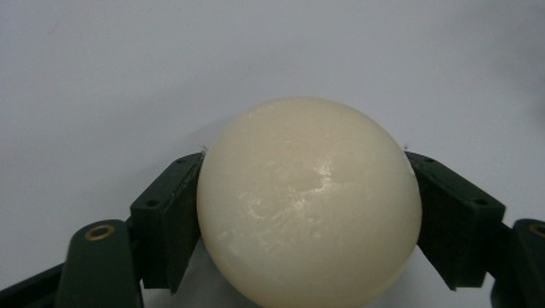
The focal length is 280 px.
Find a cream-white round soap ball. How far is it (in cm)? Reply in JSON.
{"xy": [309, 208], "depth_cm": 6.7}
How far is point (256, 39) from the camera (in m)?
0.153
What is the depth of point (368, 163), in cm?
7.4
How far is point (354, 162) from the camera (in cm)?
7.3
